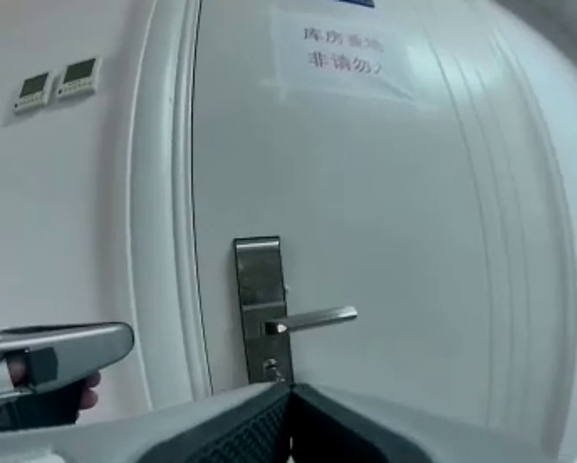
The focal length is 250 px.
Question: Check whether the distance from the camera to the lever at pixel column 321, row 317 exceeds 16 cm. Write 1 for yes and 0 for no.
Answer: 1

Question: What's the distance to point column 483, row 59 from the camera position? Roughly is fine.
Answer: 55 cm

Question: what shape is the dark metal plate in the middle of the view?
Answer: It's a tall, narrow rectangle.

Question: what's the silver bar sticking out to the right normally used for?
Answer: opening the door

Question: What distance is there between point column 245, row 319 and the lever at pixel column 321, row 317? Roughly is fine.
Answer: 11 cm

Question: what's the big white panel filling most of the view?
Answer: a door

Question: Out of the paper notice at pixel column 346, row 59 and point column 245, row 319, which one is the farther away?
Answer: the paper notice at pixel column 346, row 59

